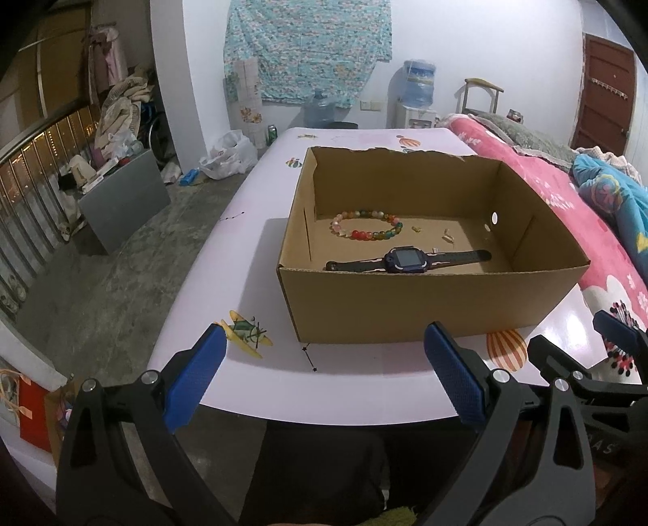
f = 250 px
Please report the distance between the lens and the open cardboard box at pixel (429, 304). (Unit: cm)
17.8 cm
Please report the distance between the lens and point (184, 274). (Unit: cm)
94.6 cm
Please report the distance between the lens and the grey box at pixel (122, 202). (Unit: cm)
102.1 cm
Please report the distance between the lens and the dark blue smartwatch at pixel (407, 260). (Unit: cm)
28.9 cm
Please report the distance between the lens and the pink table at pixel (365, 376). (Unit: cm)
21.2 cm
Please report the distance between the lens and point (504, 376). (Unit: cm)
6.0 cm
